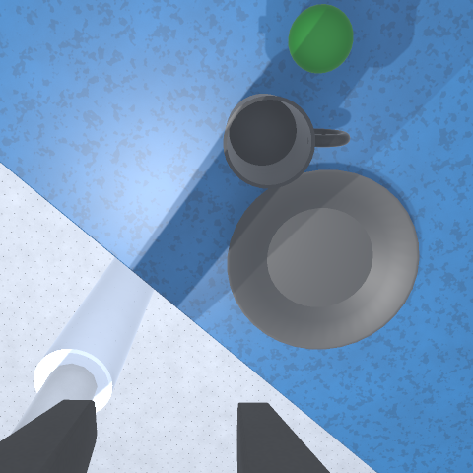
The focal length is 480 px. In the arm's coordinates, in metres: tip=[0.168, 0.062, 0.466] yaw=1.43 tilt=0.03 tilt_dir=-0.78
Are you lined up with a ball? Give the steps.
Ball: at (320, 38)
Spot straight below the gripper: (222, 155)
Offset right in the picture: about 0.082 m
Offset up in the picture: about 0.105 m
Picture right, in the arm's axes = (cos(yaw), sin(yaw)) = (cos(1.43), sin(1.43)) = (0.140, 0.990)
Picture up, in the arm's axes = (-sin(yaw), cos(yaw)) = (-0.990, 0.140)
Move = offset right * picture right + offset up * picture up = 0.082 * (0.140, 0.990) + 0.105 * (-0.990, 0.140) = (-0.092, 0.096) m
New position = tip + move = (0.168, 0.062) + (-0.092, 0.096) = (0.076, 0.158) m
Length of the move = sqrt((-0.092)^2 + 0.096^2) = 0.133 m
Lined up (within 0.02 m)? 0.133 >= 0.02, so no
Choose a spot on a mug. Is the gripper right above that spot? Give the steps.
Mug: at (273, 141)
Spot straight below the gripper: (222, 155)
Offset right in the picture: about 0.051 m
Offset up in the picture: about 0.014 m
Picture right, in the arm's axes = (cos(yaw), sin(yaw)) = (cos(1.43), sin(1.43)) = (0.140, 0.990)
Picture up, in the arm's axes = (-sin(yaw), cos(yaw)) = (-0.990, 0.140)
Move = offset right * picture right + offset up * picture up = 0.051 * (0.140, 0.990) + 0.014 * (-0.990, 0.140) = (-0.007, 0.052) m
New position = tip + move = (0.168, 0.062) + (-0.007, 0.052) = (0.161, 0.114) m
Length of the move = sqrt((-0.007)^2 + 0.052^2) = 0.052 m
Lined up (within 0.02 m)? 0.052 >= 0.02, so no
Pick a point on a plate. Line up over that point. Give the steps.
Plate: at (323, 259)
Spot straight below the gripper: (222, 155)
Offset right in the picture: about 0.109 m
Offset up in the picture: about -0.109 m
Picture right, in the arm's axes = (cos(yaw), sin(yaw)) = (cos(1.43), sin(1.43)) = (0.140, 0.990)
Picture up, in the arm's axes = (-sin(yaw), cos(yaw)) = (-0.990, 0.140)
Move = offset right * picture right + offset up * picture up = 0.109 * (0.140, 0.990) + (-0.109) * (-0.990, 0.140) = (0.123, 0.093) m
New position = tip + move = (0.168, 0.062) + (0.123, 0.093) = (0.291, 0.155) m
Length of the move = sqrt(0.123^2 + 0.093^2) = 0.154 m
Lined up before the move (within 0.02 m)? 0.154 >= 0.02, so no
